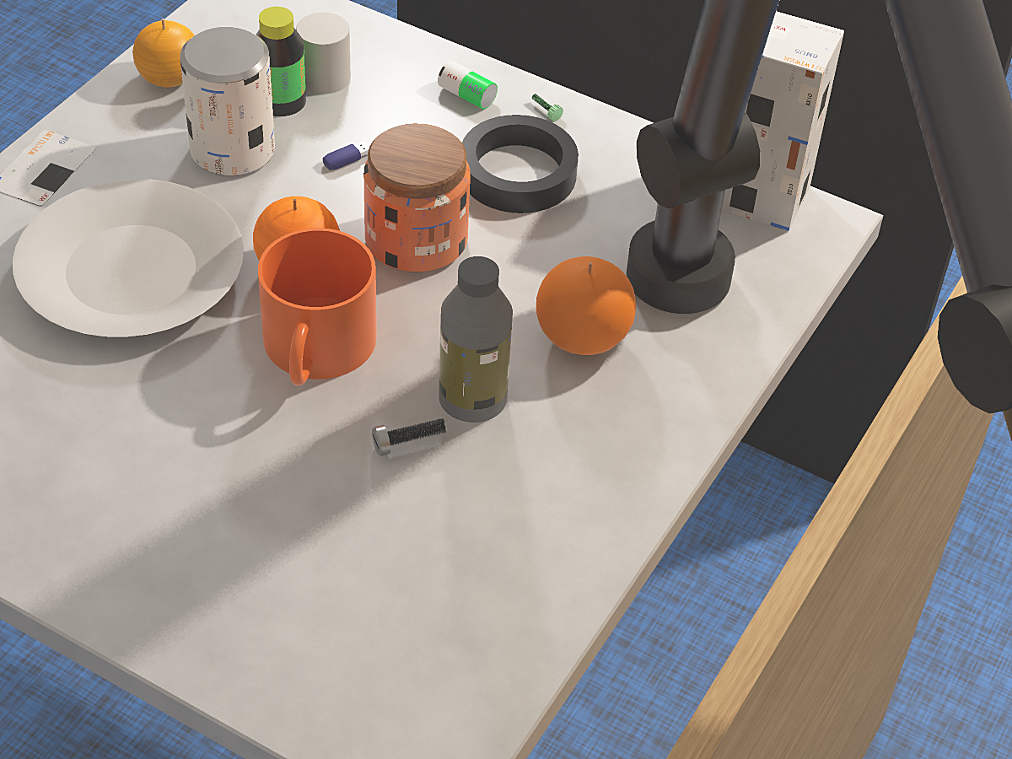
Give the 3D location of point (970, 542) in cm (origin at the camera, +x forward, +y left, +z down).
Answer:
(226.8, -57.2, 20.1)

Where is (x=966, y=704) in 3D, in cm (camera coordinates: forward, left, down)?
(210.9, -52.7, 37.2)

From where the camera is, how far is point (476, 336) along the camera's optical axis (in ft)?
4.431

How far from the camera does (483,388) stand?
1.394 metres

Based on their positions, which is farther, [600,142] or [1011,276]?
[600,142]

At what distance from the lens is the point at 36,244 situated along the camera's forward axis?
1.511 metres

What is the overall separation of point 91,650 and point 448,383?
33.1 cm

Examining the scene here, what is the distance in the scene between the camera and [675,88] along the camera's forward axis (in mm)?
2041

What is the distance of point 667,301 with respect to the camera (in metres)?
1.497

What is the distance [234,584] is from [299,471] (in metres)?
0.112

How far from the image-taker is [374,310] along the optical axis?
143.9 cm

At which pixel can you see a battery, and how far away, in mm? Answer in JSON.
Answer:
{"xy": [467, 84], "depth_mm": 1664}

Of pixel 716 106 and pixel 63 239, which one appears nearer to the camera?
pixel 716 106

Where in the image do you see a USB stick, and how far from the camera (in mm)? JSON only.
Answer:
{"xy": [345, 155], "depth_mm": 1609}

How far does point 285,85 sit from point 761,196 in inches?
16.96

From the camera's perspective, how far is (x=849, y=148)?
1.969m

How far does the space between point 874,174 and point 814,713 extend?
77.6cm

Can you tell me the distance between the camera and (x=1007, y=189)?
3.252 ft

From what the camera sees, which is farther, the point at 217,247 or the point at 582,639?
the point at 217,247
